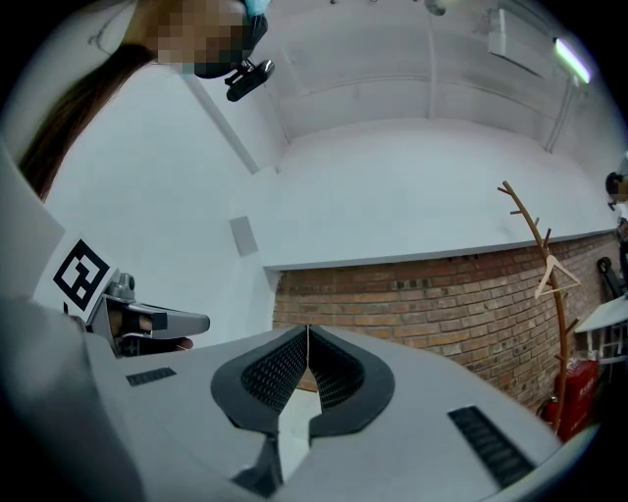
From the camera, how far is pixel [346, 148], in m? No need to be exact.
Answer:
Its depth is about 1.15 metres.
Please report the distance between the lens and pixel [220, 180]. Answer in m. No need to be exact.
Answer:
It's roughly 0.76 metres from the lens.
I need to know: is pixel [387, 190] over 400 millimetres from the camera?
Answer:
yes
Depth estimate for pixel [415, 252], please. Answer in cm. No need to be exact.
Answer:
Looks like 60 centimetres.
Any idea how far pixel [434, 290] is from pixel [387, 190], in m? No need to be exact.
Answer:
Estimated: 0.62 metres.
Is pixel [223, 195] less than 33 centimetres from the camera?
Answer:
no
